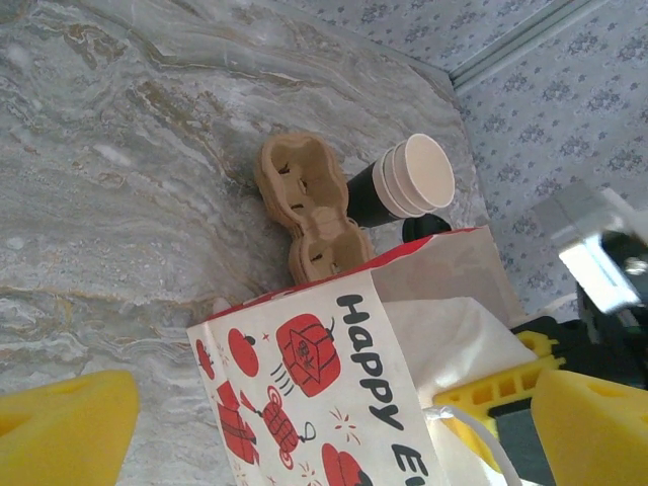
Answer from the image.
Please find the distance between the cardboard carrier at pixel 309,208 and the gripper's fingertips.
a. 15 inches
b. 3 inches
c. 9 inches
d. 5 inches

a

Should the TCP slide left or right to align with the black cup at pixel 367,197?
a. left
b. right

b

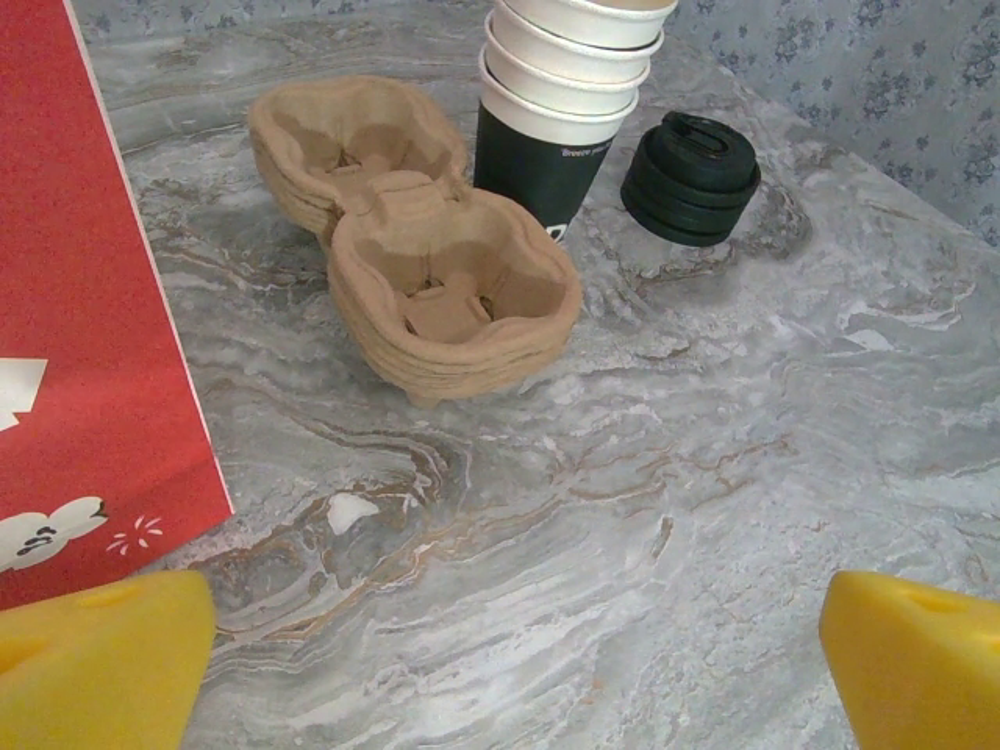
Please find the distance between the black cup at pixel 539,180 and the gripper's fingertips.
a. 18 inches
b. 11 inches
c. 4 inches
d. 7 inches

b

